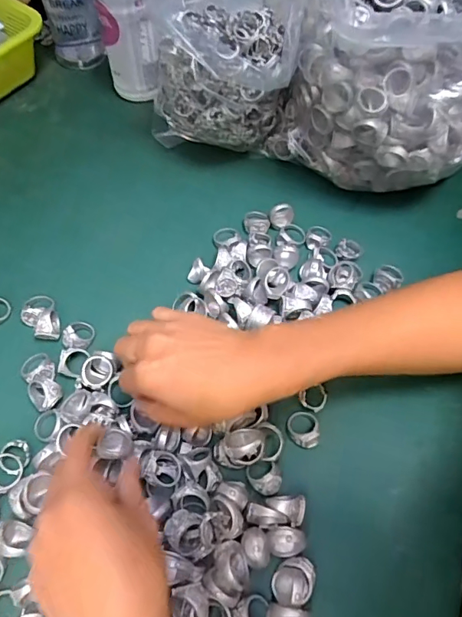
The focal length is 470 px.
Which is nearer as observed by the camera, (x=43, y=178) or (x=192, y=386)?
(x=192, y=386)

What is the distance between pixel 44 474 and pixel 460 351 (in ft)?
0.986

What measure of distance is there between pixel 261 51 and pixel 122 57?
184 mm

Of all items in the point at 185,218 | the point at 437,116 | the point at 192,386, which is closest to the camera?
the point at 192,386

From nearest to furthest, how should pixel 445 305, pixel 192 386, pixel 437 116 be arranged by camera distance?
pixel 192 386
pixel 445 305
pixel 437 116

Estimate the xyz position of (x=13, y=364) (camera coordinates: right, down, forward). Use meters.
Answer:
(-0.188, 0.048, 0.401)

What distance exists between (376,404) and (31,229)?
1.230 ft

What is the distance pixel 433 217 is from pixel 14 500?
1.478 feet

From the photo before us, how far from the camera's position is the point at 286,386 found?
0.297 meters

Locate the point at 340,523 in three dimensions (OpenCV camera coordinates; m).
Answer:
(0.078, 0.153, 0.348)

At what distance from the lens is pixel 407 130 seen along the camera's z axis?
39.7 cm

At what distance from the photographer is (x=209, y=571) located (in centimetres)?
31.8

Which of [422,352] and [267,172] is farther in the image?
[267,172]

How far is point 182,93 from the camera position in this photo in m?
0.446

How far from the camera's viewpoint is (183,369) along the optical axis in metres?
0.296

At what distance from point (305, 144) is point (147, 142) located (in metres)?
0.182

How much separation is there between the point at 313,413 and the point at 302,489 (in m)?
0.057

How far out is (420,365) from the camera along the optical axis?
1.094 feet

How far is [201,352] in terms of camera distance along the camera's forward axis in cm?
30.0

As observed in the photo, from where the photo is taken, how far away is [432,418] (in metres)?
0.383

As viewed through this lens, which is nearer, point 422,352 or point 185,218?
point 422,352

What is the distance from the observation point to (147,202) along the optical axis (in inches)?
19.71

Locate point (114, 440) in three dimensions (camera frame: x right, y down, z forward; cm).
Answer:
(-8.5, 9.6, 34.5)
